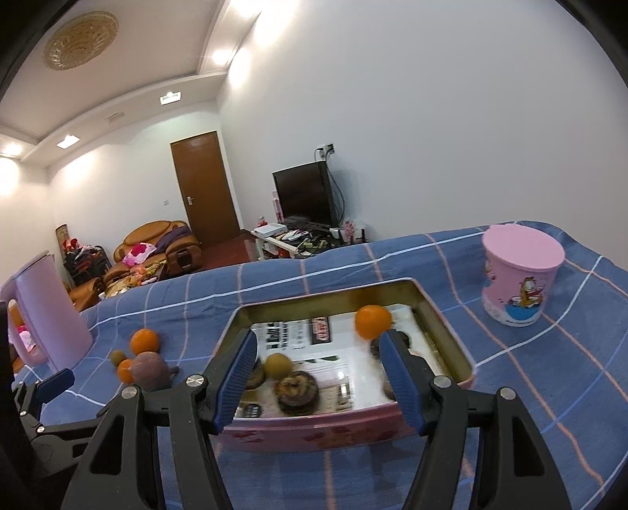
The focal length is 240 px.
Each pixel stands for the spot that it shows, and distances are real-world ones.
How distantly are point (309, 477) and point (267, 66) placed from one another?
8.799ft

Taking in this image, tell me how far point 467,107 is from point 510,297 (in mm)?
917

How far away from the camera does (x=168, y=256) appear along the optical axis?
9.120 ft

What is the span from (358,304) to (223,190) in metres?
4.418

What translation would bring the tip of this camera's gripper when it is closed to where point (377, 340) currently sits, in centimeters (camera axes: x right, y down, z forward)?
(5.3, 2.6, 7.5)

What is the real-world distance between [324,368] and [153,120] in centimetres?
481.1

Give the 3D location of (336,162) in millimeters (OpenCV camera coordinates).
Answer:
(133, -728, 1512)

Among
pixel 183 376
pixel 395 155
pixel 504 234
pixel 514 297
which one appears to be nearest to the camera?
pixel 514 297

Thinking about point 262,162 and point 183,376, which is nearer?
point 183,376

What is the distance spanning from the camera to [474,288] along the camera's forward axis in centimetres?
26.3

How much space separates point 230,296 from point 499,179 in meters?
0.985

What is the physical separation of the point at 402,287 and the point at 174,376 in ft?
0.935

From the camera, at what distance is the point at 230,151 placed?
353.2 centimetres

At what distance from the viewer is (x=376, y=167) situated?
1.238 meters

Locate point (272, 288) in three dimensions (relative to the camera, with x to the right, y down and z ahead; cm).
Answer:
(-5.5, 2.4, 30.1)

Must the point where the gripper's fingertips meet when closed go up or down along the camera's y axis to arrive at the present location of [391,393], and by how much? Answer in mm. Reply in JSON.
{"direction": "down", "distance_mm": 62}

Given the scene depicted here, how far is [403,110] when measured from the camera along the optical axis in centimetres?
91.9

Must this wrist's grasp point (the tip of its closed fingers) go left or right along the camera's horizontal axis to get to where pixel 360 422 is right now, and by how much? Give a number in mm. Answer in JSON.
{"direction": "right", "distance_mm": 25}

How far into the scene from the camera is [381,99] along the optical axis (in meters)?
0.989

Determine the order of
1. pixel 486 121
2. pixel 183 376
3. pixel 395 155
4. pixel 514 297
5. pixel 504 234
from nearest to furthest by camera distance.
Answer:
pixel 514 297
pixel 504 234
pixel 183 376
pixel 486 121
pixel 395 155

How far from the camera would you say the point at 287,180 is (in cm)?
183.0

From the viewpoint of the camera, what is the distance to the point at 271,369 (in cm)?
20.3

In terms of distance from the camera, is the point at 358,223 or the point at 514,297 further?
the point at 358,223

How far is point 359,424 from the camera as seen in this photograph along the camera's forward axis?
0.404 ft

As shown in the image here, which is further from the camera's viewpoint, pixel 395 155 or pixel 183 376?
pixel 395 155

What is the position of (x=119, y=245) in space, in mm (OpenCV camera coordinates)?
(-3249, -413, 2991)

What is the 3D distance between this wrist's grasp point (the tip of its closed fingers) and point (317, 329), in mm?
139
